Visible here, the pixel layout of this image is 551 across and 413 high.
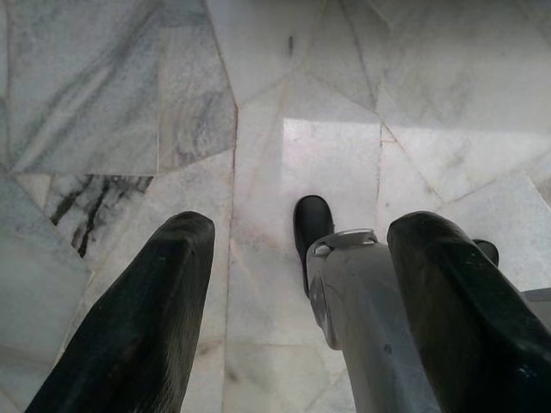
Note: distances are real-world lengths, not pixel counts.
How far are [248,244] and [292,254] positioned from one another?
0.274 ft

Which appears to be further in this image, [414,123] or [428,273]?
[414,123]

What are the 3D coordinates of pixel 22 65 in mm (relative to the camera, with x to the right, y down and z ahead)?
(-483, -262, 656)

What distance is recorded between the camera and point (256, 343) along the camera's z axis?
25.86 inches

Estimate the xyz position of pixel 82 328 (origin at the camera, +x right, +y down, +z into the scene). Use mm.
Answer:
(-33, 21, 58)

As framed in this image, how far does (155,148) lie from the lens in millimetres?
650

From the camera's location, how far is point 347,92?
63.2 cm

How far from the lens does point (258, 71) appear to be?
2.086 feet

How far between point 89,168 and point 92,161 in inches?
0.59

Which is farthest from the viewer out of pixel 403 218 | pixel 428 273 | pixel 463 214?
pixel 463 214

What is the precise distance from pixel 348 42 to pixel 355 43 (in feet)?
0.04

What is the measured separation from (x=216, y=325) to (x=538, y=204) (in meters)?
0.63

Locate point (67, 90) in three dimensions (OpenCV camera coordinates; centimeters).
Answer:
(-39.7, -21.4, 65.3)

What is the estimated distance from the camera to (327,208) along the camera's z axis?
2.072 feet

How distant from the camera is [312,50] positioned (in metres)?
0.63

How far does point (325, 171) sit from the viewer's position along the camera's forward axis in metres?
0.64

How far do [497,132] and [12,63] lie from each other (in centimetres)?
91.1

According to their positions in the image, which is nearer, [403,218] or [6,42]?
[403,218]

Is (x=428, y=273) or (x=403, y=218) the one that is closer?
(x=428, y=273)

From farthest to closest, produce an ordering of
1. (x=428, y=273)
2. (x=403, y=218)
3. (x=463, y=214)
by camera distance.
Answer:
(x=463, y=214) > (x=403, y=218) > (x=428, y=273)

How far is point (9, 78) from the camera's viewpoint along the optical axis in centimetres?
65.9

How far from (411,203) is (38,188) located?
0.71m

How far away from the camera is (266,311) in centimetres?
65.2
